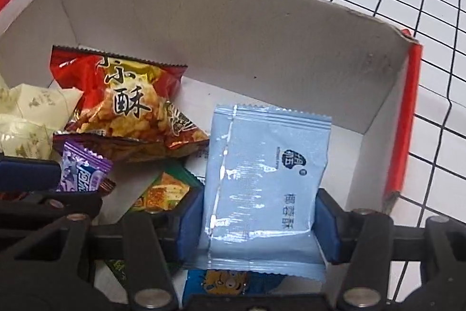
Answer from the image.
- A person stands opposite the camera, facing it. Is 'reach left from the green packet @ x=175, y=181' the right advice for getting the pale blue packet @ x=267, y=155?
- Yes.
- Should I advise someone starting from the green packet @ x=175, y=181 to search to the left in the image for the pale blue packet @ x=267, y=155?
- No.
